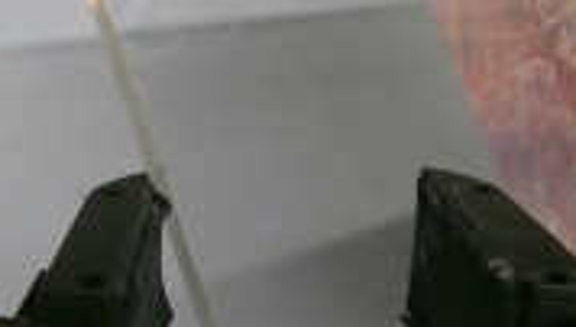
**Given 16 cm, is the point at 127,205 nearer the camera than that? Return a boolean.**
true

**How far into the scene is the point at 529,296, counting from the camera?**
7.6 cm

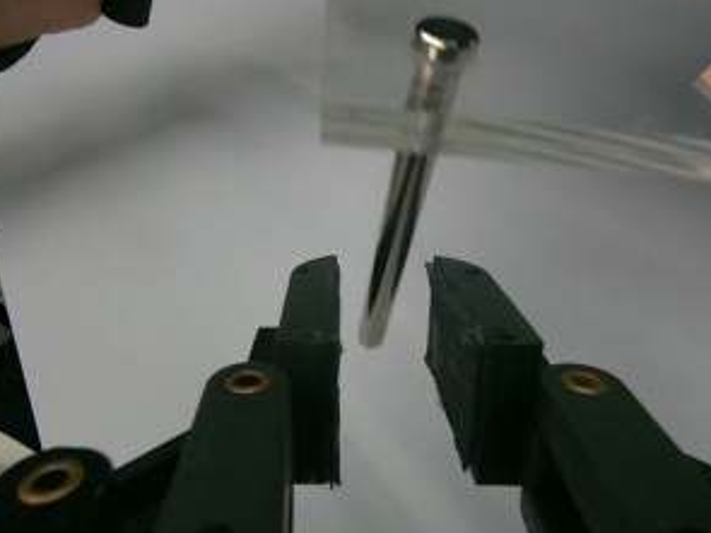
**Given 34 cm, is the point at 365,449 nearer the camera than that? Return a boolean.**
true

**How far into the scene is the point at 353,271, counting from the camera?**
19.5 cm

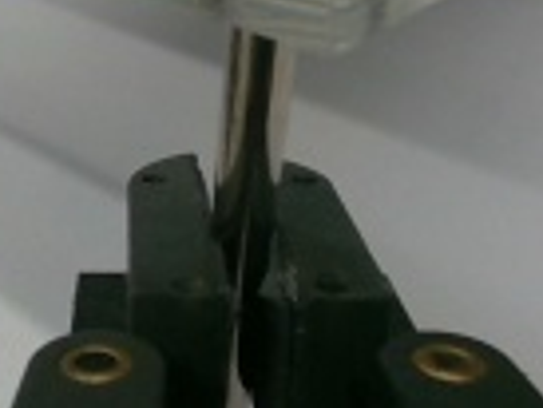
**Given 9.9 cm, is the point at 77,156 nearer the camera than that? Return a boolean.**
false

**How far into the scene is the point at 251,176, counting from the camera?**
8.1 cm

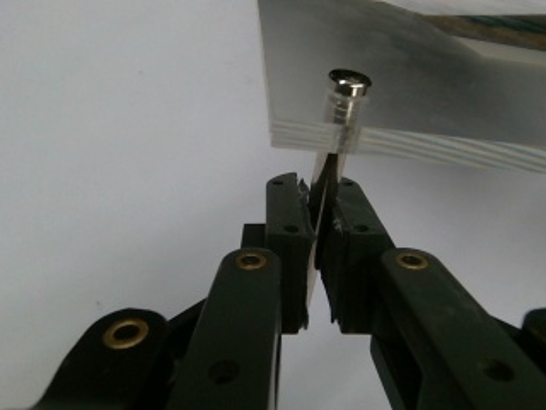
**Given 34 cm, is the point at 171,64 nearer the camera than that? Return a boolean.**
true

**How far into the scene is the point at 171,103, counting from the camera?**
21.5 cm

